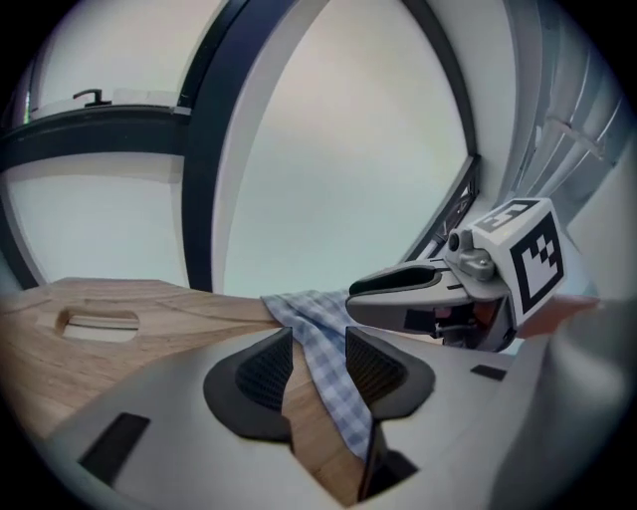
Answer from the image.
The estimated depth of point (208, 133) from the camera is 205 mm.
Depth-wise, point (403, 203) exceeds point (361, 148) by 368 mm.
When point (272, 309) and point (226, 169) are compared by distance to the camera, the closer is point (272, 309).
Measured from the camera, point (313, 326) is 166 mm away.
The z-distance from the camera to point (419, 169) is 724 mm.
